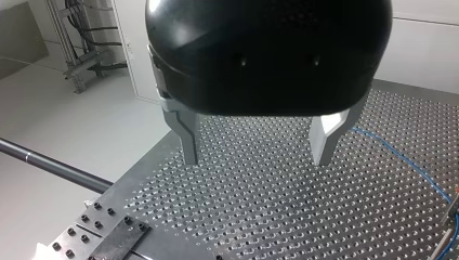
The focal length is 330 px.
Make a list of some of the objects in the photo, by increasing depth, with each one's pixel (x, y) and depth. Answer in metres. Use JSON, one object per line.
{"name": "black tube", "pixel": [93, 183], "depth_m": 0.671}
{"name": "aluminum frame stand", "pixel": [76, 65], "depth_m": 2.176}
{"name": "black tube", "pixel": [119, 65], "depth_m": 2.336}

